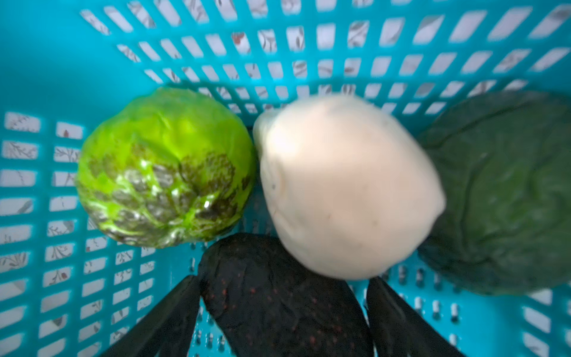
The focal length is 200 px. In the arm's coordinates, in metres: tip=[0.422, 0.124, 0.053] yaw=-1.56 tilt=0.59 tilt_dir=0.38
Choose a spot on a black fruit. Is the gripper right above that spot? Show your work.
Black fruit: pixel (278, 303)
Where the gripper would land: (281, 287)
Error right in the picture: about 0.003 m
Error up in the picture: about 0.003 m
Picture right, in the arm's axes = (cos(yaw), sin(yaw)) = (cos(-1.56), sin(-1.56)) = (0.011, -1.000)
Picture up, in the arm's axes = (-sin(yaw), cos(yaw)) = (1.000, 0.011)
Move = error right * picture right + error up * picture up = 0.003 * (0.011, -1.000) + 0.003 * (1.000, 0.011) = (0.003, -0.003) m
Goal = tip + move = (0.422, 0.124) + (0.003, -0.003) = (0.425, 0.121) m
Length of the move = sqrt(0.003^2 + (-0.003)^2) = 0.004 m
Lined up (within 0.02 m)? 0.004 < 0.02, so yes
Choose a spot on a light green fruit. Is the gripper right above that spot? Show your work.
Light green fruit: pixel (164, 167)
Where the gripper would land: (281, 287)
Error right in the picture: about -0.038 m
Error up in the picture: about 0.051 m
Picture right, in the arm's axes = (cos(yaw), sin(yaw)) = (cos(-1.56), sin(-1.56)) = (0.011, -1.000)
Picture up, in the arm's axes = (-sin(yaw), cos(yaw)) = (1.000, 0.011)
Move = error right * picture right + error up * picture up = -0.038 * (0.011, -1.000) + 0.051 * (1.000, 0.011) = (0.051, 0.039) m
Goal = tip + move = (0.422, 0.124) + (0.051, 0.039) = (0.473, 0.163) m
Length of the move = sqrt(0.051^2 + 0.039^2) = 0.064 m
Lined up (within 0.02 m)? 0.064 >= 0.02, so no
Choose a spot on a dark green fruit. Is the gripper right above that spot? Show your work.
Dark green fruit: pixel (506, 191)
Where the gripper would land: (281, 287)
Error right in the picture: about 0.079 m
Error up in the picture: about 0.042 m
Picture right, in the arm's axes = (cos(yaw), sin(yaw)) = (cos(-1.56), sin(-1.56)) = (0.011, -1.000)
Picture up, in the arm's axes = (-sin(yaw), cos(yaw)) = (1.000, 0.011)
Move = error right * picture right + error up * picture up = 0.079 * (0.011, -1.000) + 0.042 * (1.000, 0.011) = (0.043, -0.079) m
Goal = tip + move = (0.422, 0.124) + (0.043, -0.079) = (0.465, 0.045) m
Length of the move = sqrt(0.043^2 + (-0.079)^2) = 0.090 m
Lined up (within 0.02 m)? 0.090 >= 0.02, so no
